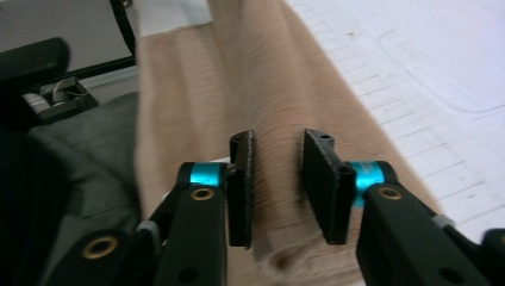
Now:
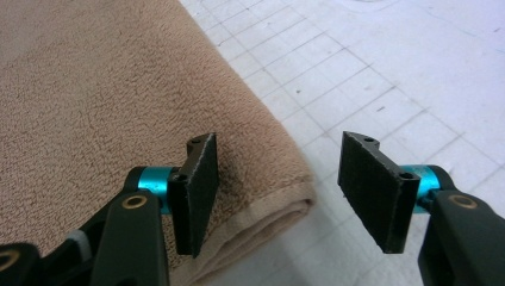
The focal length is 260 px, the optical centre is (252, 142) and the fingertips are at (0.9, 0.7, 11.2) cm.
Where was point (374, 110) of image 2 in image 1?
[465, 196]
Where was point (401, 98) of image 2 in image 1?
[487, 191]
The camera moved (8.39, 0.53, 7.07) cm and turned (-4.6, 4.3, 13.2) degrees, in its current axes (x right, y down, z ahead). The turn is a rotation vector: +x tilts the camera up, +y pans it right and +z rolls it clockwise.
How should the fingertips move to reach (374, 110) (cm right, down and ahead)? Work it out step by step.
In image 1: (465, 196)
Lens distortion: small
With the camera's turn undone = (465, 196) rotated by (4.6, -4.3, -13.2) degrees = (437, 128)
Shift in x = 437 − 374 = 63 px
Pixels from centre = 437 − 252 = 185 px
Depth = (focal length × move right − pixels from centre × move ahead) / shift = (260 × 8.39 − 185 × 7.07) / 63 = (2181.4 − 1307.95) / 63 = 873.45 / 63 = 13.9 cm
Right of the camera = (x − centre x) × depth / focal length = (374 − 252) × 13.9 / 260 = 6.5 cm
Down from the camera = (y − centre y) × depth / focal length = (110 − 142) × 13.9 / 260 = -1.7 cm
Offset = (right, down, depth) − fingertips = (6.5, -1.7, 13.9) − (0.9, 0.7, 11.2) = (5.6, -2.4, 2.7) cm
Between the fingers? no
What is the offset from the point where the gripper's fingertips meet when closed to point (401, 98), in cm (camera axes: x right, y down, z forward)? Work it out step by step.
In image 1: (487, 191)
Lens distortion: small
With the camera's turn undone = (487, 191) rotated by (4.6, -4.3, -13.2) degrees = (455, 119)
Shift in x = 455 − 401 = 54 px
Pixels from centre = 455 − 252 = 203 px
Depth = (focal length × move right − pixels from centre × move ahead) / shift = (260 × 8.39 − 203 × 7.07) / 54 = (2181.4 − 1435.21) / 54 = 746.19 / 54 = 13.8 cm
Right of the camera ≈ 8.1 cm
Down from the camera ≈ -2.4 cm
Offset = (right, down, depth) − fingertips = (8.1, -2.4, 13.8) − (0.9, 0.7, 11.2) = (7.2, -3.1, 2.6) cm
Between the fingers? no
